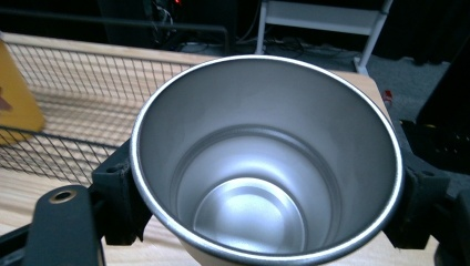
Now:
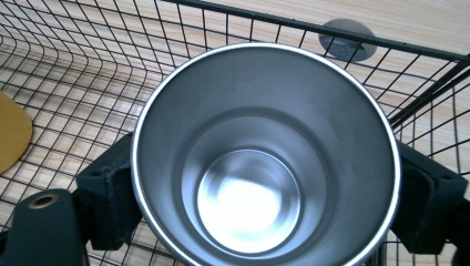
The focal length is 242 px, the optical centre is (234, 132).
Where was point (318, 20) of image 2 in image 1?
hidden
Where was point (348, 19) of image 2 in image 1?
hidden
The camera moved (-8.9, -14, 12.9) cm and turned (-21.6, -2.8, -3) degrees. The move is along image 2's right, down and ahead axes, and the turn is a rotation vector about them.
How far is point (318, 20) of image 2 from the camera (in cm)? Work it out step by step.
In image 1: hidden, so can't triangulate
Depth by eye ~ 21.5 cm
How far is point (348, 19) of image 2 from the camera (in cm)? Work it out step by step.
In image 1: hidden, so can't triangulate
Depth by eye ~ 21.6 cm
